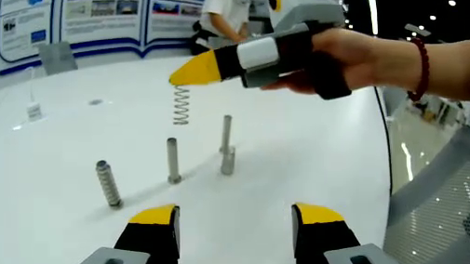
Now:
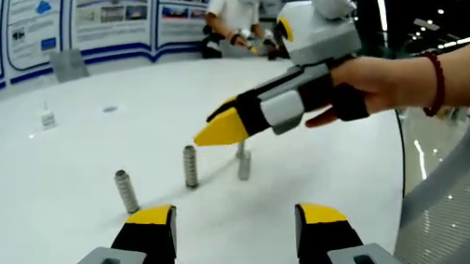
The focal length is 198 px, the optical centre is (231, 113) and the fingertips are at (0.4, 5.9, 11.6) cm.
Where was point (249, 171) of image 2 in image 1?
[233, 166]
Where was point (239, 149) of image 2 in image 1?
[223, 144]
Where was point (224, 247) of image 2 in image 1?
[214, 244]
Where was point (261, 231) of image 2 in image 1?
[246, 228]
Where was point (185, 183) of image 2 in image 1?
[168, 177]
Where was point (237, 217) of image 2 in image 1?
[224, 214]
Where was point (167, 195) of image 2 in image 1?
[150, 189]
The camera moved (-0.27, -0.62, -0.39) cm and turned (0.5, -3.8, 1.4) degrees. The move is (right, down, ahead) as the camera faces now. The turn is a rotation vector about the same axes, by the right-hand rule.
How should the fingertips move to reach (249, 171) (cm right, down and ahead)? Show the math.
Same point in image 1: (233, 166)
Lens distortion: small
Corrected for the turn = (233, 166) rotated by (-0.5, 3.8, -1.4) degrees = (248, 168)
Disparity in y = 168 - 171 = -3 px, too small to triangulate
Depth ~ 26.3 cm
Right of the camera ~ 2.4 cm
Down from the camera ~ 7.9 cm
From the fingertips = (right, down, depth) - fingertips = (2.4, 7.9, 26.3) - (0.4, 5.9, 11.6) = (2.0, 2.0, 14.7) cm
Between the fingers? no
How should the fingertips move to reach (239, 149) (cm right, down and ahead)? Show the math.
Same point in image 1: (223, 144)
Lens distortion: small
Corrected for the turn = (223, 144) rotated by (-0.5, 3.8, -1.4) degrees = (237, 146)
Disparity in y = 146 - 149 = -3 px, too small to triangulate
Depth ~ 29.7 cm
Right of the camera = (x - centre x) * depth / focal length = (239 - 231) * 29.7 / 198 = 1.2 cm
Down from the camera = (y - centre y) * depth / focal length = (149 - 113) * 29.7 / 198 = 5.4 cm
From the fingertips = (right, down, depth) - fingertips = (1.2, 5.4, 29.7) - (0.4, 5.9, 11.6) = (0.8, -0.5, 18.1) cm
Between the fingers? no
